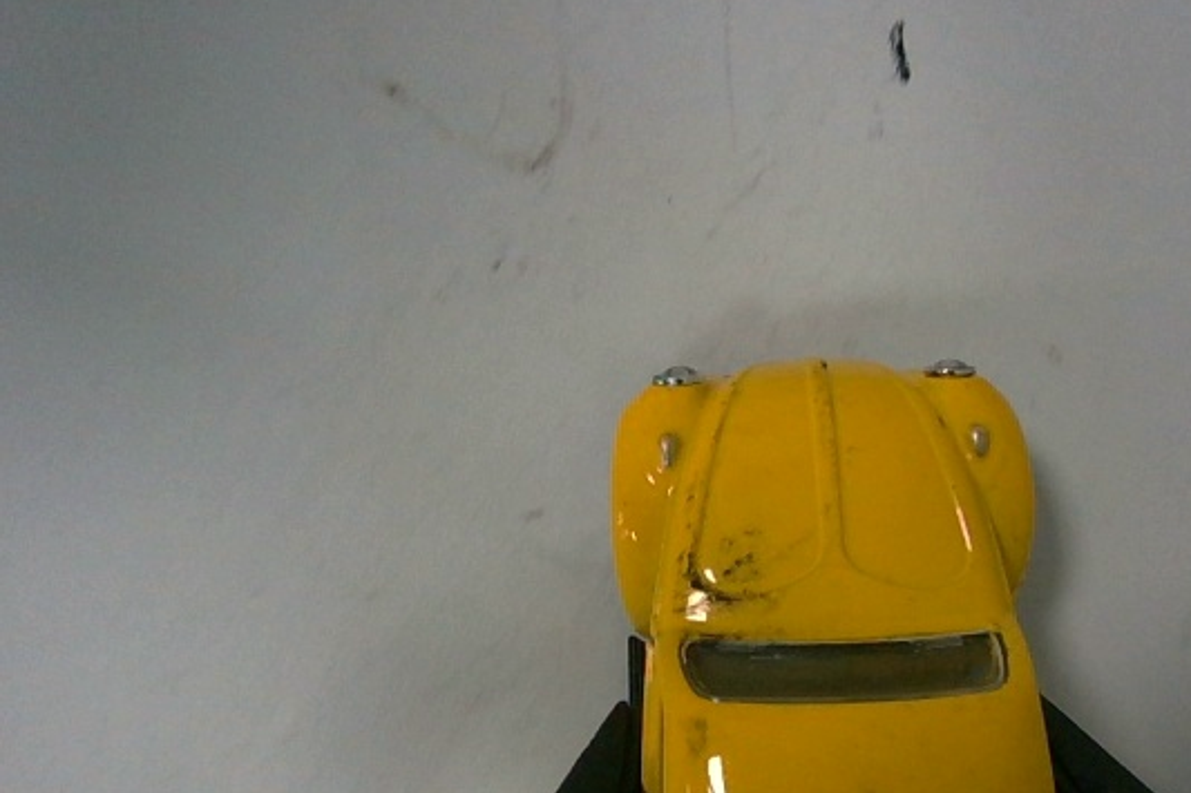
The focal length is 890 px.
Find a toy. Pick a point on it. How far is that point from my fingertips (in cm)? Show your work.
Where the fingertips would meet: pixel (785, 726), depth ≈ 10.0 cm
Toy: pixel (832, 653), depth ≈ 8.3 cm
Forward = object depth − fingertip depth = 8.3 − 10.0 = -1.7 cm
Right of the fingertips ≈ 0.3 cm
Down from the fingertips ≈ -1.1 cm
Distance = √(forward² + right² + down²) = √((-1.7)² + 0.3² + (-1.1)²) = 2.0 cm
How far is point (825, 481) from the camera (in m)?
0.09
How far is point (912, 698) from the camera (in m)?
0.08
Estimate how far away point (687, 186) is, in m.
0.13
